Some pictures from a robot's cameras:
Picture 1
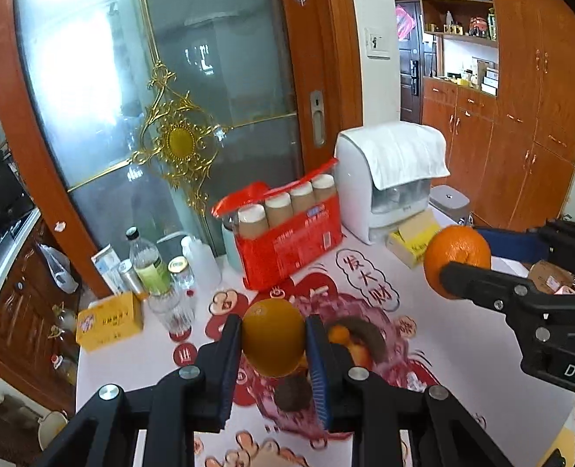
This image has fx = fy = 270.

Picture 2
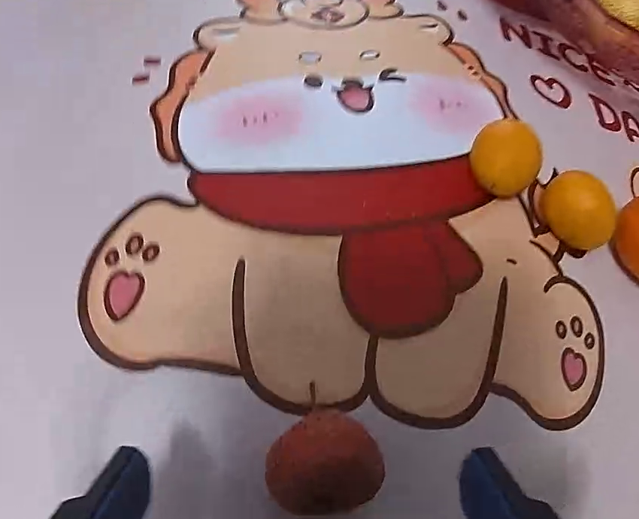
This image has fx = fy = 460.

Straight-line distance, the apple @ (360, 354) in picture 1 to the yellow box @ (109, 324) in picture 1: 55 centimeters.
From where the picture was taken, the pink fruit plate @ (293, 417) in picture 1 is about 34 centimeters away.
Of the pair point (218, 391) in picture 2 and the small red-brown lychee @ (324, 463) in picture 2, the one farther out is point (218, 391) in picture 2.
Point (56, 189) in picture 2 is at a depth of 17 centimeters.
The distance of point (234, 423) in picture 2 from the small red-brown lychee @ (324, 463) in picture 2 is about 4 centimeters.
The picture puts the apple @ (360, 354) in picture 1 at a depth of 40 centimeters.
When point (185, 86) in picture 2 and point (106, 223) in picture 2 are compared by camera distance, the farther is point (185, 86) in picture 2.
